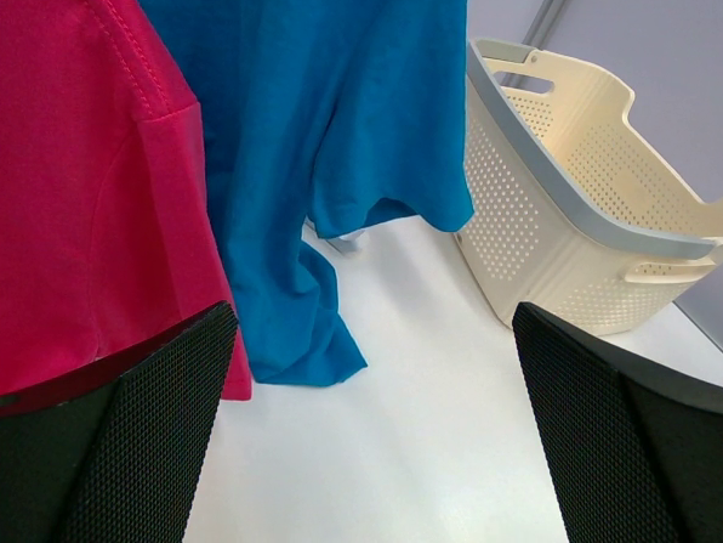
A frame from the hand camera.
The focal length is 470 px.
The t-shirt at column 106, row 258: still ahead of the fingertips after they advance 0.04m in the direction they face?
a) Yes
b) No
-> a
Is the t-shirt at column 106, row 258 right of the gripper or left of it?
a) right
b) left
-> b
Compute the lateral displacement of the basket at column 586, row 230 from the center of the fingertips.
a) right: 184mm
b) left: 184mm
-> a
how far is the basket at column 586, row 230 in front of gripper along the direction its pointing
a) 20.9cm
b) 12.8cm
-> a
